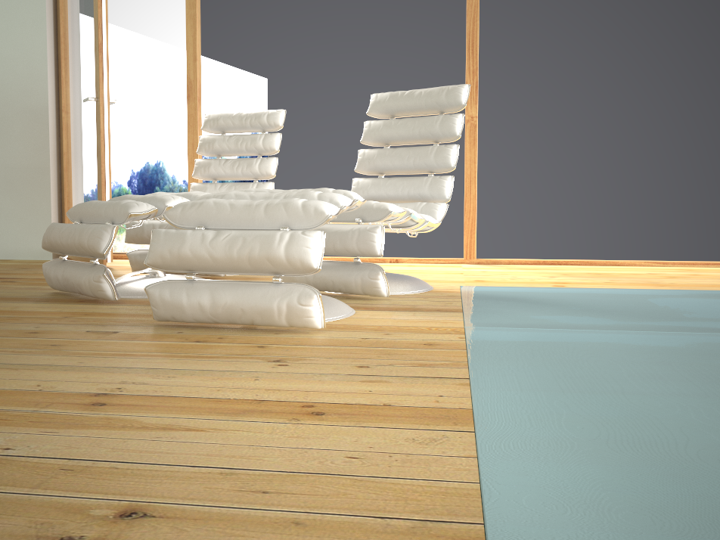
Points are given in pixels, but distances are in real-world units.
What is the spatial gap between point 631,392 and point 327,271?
158 cm

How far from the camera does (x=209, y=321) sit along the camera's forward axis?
2026 mm

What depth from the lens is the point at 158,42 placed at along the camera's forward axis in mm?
24198

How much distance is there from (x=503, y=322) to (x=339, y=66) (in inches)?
109

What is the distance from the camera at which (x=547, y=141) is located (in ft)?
14.0

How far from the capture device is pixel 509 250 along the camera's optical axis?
4.36 meters

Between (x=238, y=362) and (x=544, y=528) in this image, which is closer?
(x=544, y=528)

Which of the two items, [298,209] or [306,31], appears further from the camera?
[306,31]

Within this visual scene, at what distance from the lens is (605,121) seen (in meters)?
4.21

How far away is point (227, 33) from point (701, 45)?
3.04 m

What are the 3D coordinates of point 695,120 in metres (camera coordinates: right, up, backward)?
(2.09, 0.93, -4.14)

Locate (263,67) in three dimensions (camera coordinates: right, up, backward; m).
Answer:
(-0.65, 1.36, -4.47)

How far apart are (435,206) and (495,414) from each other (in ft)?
6.37

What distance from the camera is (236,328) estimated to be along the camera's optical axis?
2048mm

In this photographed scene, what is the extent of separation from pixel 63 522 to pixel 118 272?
3164 mm

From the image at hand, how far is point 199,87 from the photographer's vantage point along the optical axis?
4546 mm

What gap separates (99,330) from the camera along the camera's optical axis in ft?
6.63

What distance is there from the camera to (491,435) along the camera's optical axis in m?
1.09

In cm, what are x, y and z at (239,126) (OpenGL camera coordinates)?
(-75, 89, -413)

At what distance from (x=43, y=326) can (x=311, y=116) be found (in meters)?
2.74

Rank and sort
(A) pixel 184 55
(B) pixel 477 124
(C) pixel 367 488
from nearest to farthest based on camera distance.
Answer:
(C) pixel 367 488, (B) pixel 477 124, (A) pixel 184 55

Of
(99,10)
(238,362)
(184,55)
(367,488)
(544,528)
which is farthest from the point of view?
(184,55)
